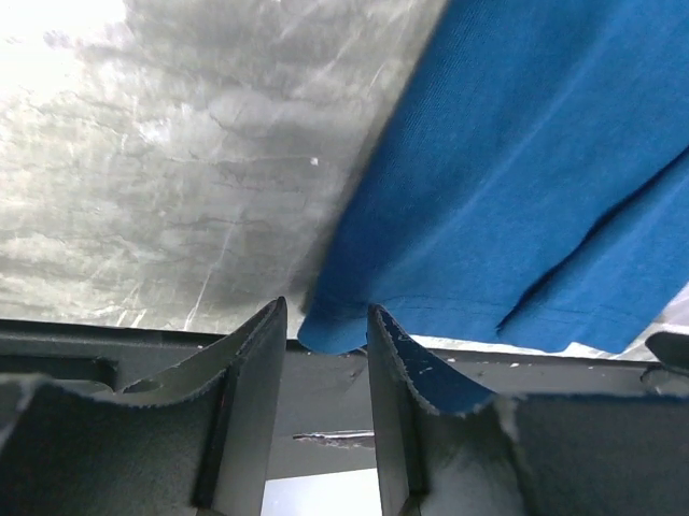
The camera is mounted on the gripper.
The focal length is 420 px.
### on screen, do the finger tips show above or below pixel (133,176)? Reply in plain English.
In the picture, the finger tips are below pixel (133,176).

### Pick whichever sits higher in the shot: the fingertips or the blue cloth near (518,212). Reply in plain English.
The blue cloth near (518,212) is higher in the shot.

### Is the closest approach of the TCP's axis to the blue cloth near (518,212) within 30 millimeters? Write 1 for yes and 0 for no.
0

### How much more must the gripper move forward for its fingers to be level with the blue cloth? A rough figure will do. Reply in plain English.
Along where the gripper points, the separation between its tips and the blue cloth is 32 millimeters.

